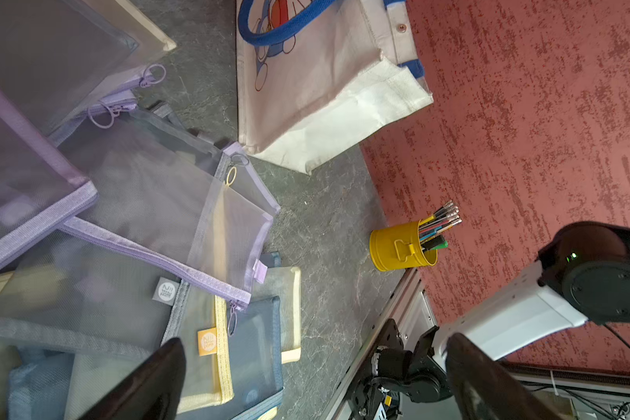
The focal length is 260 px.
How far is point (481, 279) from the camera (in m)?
0.660
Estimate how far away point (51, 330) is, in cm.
18.4
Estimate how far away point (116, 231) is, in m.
0.242
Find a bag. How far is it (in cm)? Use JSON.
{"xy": [331, 70], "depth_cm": 29.8}
